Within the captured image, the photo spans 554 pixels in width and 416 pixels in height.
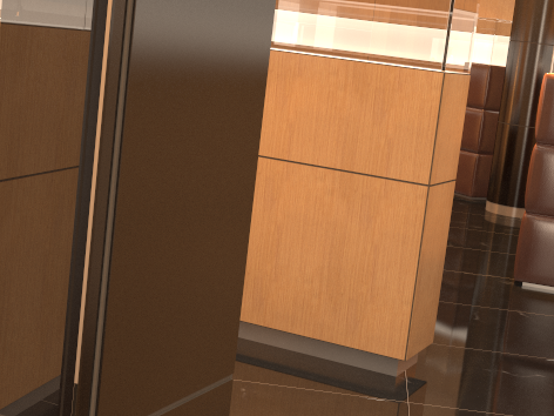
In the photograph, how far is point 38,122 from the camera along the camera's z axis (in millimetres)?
1222

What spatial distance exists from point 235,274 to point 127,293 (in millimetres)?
312

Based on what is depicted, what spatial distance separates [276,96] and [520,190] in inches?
237

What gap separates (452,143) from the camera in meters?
4.90

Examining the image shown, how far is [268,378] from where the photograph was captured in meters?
4.70

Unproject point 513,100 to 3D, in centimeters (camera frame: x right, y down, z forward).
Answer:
(240, -109, 1042)

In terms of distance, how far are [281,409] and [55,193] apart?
10.4 feet

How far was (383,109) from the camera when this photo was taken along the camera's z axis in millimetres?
4766

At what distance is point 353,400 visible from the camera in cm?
454

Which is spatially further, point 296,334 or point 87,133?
point 296,334

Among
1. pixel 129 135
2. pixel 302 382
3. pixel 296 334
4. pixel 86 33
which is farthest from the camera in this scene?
pixel 296 334

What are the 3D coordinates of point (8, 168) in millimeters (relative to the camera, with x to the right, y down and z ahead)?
(-296, -44, 1175)

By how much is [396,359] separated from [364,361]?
0.19 m

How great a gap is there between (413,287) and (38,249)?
3642 mm

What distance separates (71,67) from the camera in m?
1.28

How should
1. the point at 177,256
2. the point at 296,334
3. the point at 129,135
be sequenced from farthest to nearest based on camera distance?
the point at 296,334
the point at 177,256
the point at 129,135

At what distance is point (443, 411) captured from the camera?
4.50m

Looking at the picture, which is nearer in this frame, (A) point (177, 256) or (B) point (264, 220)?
(A) point (177, 256)

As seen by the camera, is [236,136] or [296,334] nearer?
[236,136]

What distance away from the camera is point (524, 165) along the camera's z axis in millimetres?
10428

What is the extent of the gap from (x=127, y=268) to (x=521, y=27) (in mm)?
9467

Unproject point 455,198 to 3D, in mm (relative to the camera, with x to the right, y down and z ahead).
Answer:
(1990, -111, 11469)

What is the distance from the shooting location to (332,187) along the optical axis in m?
4.92
